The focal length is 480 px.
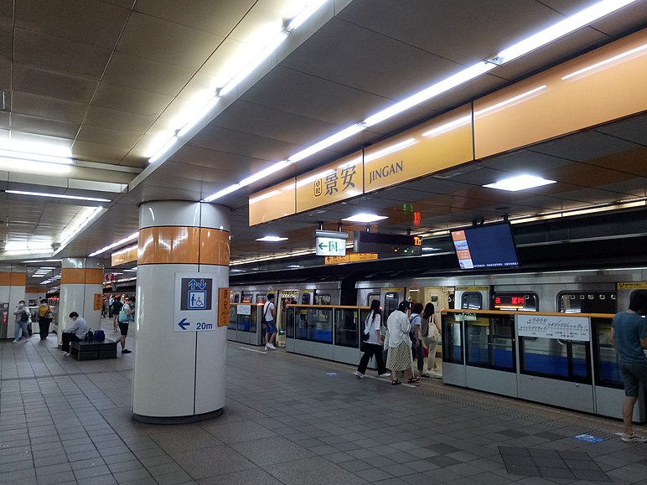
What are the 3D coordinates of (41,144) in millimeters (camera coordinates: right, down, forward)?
(-3519, -1223, 6025)

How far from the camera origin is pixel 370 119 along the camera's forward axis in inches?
176

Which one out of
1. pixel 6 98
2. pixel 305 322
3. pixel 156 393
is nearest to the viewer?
pixel 6 98

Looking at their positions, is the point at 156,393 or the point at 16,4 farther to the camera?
the point at 156,393

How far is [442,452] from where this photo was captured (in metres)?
5.46

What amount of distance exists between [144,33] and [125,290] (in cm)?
5276

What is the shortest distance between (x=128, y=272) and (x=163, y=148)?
31.4 metres

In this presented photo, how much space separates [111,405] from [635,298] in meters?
7.88

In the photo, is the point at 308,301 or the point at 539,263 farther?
the point at 308,301

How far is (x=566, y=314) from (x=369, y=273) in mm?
10084

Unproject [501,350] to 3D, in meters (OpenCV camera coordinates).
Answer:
(3.23, 1.96, 8.65)

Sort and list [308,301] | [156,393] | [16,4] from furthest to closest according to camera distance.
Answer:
[308,301], [156,393], [16,4]

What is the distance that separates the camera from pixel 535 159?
4.94 metres

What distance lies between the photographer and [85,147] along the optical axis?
20.1 ft

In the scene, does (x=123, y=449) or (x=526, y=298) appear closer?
(x=123, y=449)

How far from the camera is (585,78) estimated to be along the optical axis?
314 centimetres

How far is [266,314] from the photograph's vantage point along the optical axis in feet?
52.8

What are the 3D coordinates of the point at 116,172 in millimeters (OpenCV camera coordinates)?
(-3022, -1017, 7051)

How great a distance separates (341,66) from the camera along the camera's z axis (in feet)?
11.0

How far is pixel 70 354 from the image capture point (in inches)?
570

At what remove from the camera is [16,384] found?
9704 mm

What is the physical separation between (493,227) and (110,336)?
19.8 meters

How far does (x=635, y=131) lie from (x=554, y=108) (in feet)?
4.01
